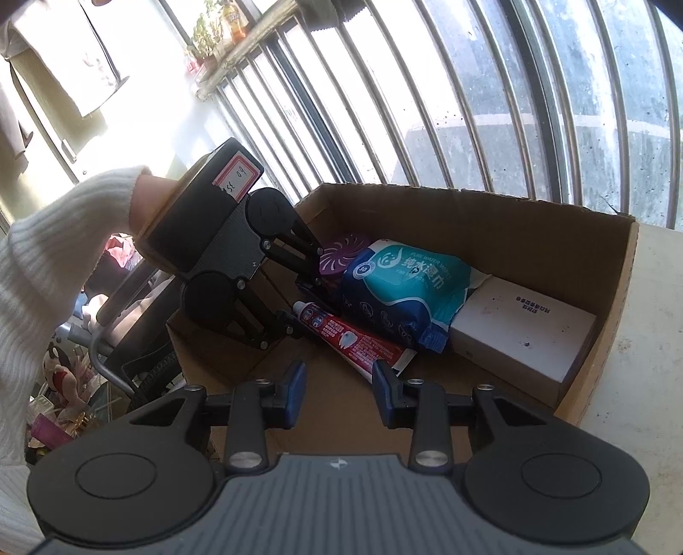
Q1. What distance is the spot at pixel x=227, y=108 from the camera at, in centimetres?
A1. 124.3 cm

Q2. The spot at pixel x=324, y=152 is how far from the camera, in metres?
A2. 1.027 m

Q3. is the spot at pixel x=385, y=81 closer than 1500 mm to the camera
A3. yes

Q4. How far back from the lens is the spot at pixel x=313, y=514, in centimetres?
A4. 4.3 cm

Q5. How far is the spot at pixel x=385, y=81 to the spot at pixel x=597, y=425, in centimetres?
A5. 81.4 cm

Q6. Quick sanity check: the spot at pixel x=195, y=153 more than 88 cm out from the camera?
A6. yes

